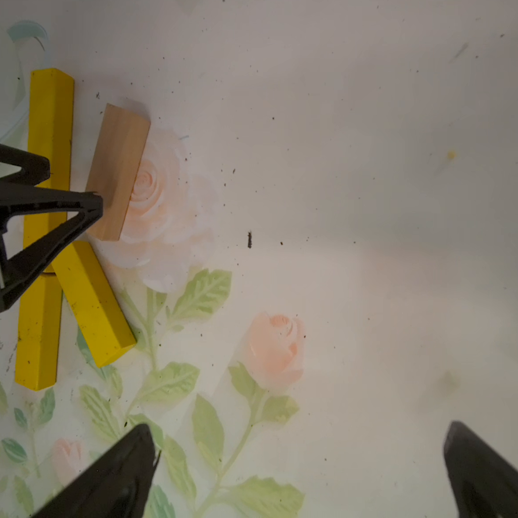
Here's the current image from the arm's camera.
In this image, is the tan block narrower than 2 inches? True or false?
true
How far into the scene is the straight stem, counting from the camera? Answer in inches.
9.8
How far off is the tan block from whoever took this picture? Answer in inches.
9.0
